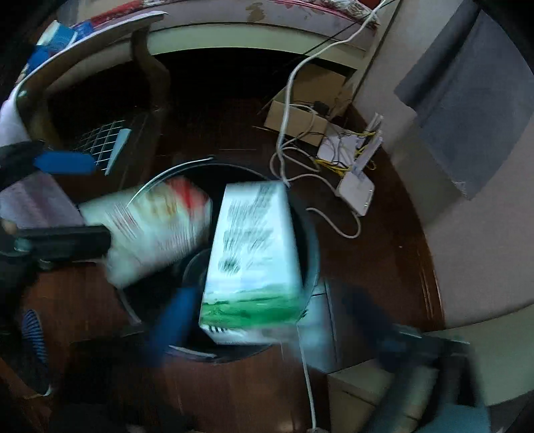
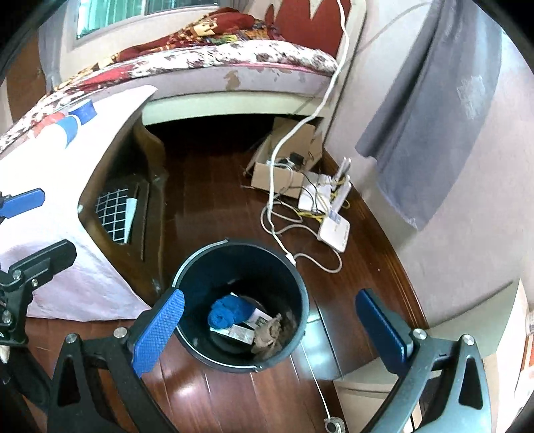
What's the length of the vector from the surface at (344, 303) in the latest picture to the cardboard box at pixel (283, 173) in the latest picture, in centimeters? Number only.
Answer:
50.9
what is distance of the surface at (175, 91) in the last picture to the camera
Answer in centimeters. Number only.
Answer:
53.5
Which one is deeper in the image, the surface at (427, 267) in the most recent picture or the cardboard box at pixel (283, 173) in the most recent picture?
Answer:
cardboard box at pixel (283, 173) in the most recent picture
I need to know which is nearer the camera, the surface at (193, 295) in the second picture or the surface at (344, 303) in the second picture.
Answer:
surface at (193, 295) in the second picture
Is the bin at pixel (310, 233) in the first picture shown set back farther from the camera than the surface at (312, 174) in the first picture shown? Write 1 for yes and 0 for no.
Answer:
0
